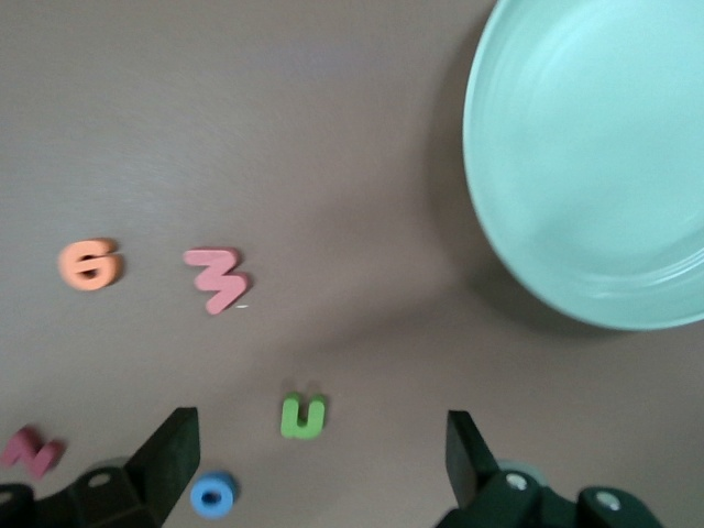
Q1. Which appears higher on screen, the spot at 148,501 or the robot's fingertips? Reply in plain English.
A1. In the picture, the robot's fingertips appear higher than the spot at 148,501.

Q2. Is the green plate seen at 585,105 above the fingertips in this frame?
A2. Yes.

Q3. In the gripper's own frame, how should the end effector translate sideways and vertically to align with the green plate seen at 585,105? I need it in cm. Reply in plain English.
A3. The sideways and vertical offset from the gripper's axis to the green plate seen at 585,105 is 12.6 centimetres to the right and 13.3 centimetres up.

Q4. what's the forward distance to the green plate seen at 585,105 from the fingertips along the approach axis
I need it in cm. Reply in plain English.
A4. Ignoring sideways offset, the green plate seen at 585,105 is ahead of the fingertips along the tool axis by 6.1 centimetres.

